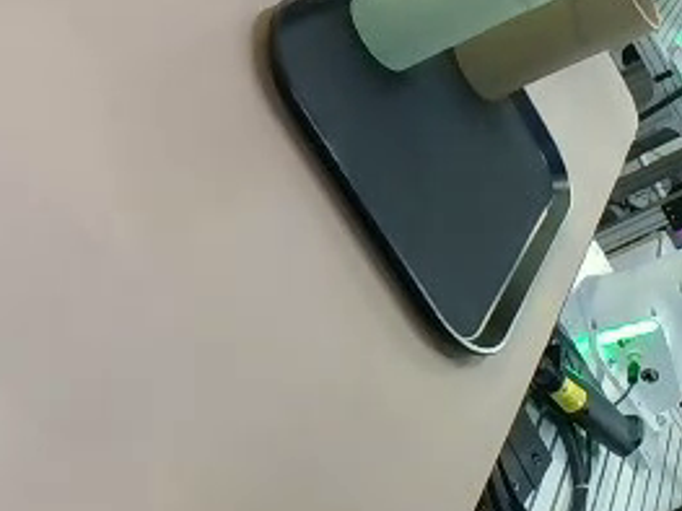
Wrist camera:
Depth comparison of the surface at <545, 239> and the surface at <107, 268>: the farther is the surface at <545, 239>.
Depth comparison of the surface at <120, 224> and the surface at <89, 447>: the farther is the surface at <120, 224>.
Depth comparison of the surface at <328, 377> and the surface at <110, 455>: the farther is the surface at <328, 377>.
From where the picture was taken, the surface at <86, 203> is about 0.401m away.
